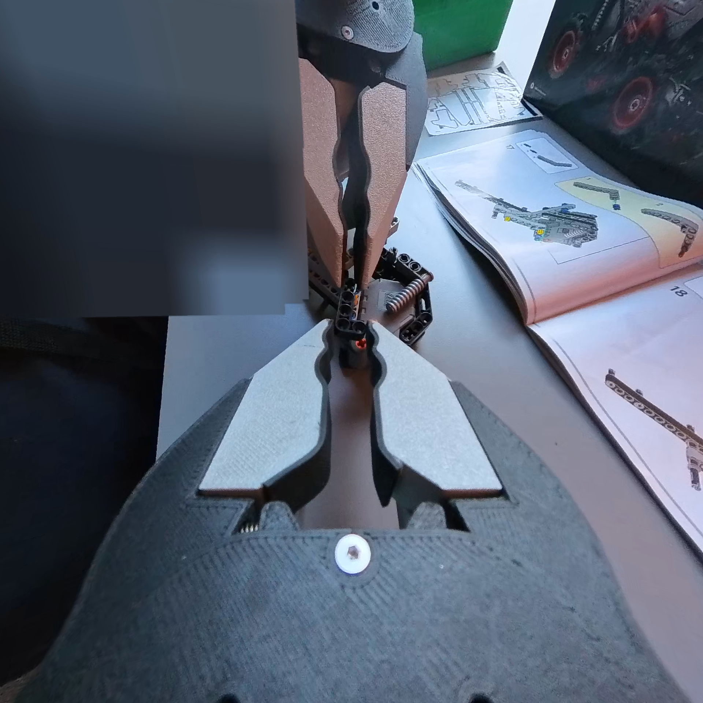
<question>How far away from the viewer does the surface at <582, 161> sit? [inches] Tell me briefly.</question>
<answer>The depth of the surface at <582, 161> is 10.0 in.</answer>
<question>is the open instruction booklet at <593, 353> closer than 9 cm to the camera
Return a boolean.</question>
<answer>false</answer>
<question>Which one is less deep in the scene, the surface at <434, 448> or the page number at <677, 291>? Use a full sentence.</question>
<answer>Of the surface at <434, 448> and the page number at <677, 291>, the one in front from the camera's view is the surface at <434, 448>.</answer>
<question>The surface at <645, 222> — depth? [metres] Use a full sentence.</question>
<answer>The camera sees the surface at <645, 222> at a depth of 0.186 m.</answer>
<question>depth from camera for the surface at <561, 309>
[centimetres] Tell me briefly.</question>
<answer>The surface at <561, 309> is at a depth of 18.2 cm.</answer>
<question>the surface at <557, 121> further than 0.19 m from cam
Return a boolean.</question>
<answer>true</answer>
